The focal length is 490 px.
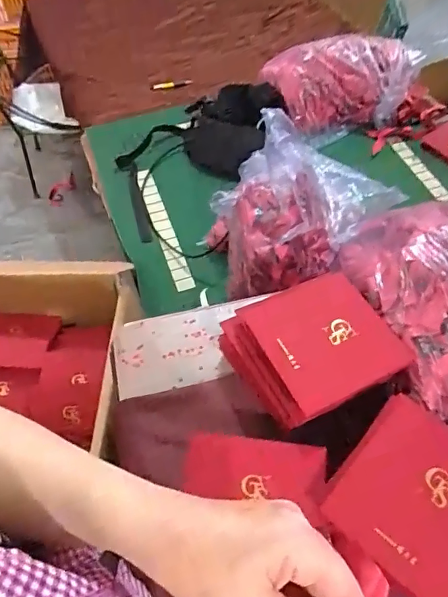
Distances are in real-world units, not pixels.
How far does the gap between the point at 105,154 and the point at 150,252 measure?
0.943ft

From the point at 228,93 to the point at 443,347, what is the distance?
1.043m

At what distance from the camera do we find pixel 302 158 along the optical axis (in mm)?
723

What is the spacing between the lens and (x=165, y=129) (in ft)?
4.233

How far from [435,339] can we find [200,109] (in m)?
1.006

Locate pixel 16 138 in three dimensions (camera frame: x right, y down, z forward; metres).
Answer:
(-0.929, -0.717, 2.234)

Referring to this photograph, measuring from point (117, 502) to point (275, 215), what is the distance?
1.929 ft

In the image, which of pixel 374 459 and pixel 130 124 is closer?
pixel 374 459

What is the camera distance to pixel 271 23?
1.660 m

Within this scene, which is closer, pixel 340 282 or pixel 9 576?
pixel 9 576

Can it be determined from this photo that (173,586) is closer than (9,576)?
No

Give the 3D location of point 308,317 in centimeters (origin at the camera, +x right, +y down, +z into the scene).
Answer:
(9.7, 2.2, 56.3)

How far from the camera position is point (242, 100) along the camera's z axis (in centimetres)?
135.4

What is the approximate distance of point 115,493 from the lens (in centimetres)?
27.7

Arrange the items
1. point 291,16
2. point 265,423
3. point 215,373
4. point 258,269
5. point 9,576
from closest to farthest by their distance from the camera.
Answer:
1. point 9,576
2. point 265,423
3. point 215,373
4. point 258,269
5. point 291,16

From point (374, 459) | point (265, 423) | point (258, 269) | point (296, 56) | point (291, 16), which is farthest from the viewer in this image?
point (291, 16)

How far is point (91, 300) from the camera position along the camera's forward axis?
931 mm

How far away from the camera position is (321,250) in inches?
28.30

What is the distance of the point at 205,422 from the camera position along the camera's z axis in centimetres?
58.7

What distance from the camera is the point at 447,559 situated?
41.6 centimetres

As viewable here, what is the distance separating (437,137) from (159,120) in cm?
72.2

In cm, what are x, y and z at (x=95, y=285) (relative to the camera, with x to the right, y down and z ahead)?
(-23.5, -2.3, 90.4)

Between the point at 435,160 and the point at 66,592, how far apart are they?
50.77 inches
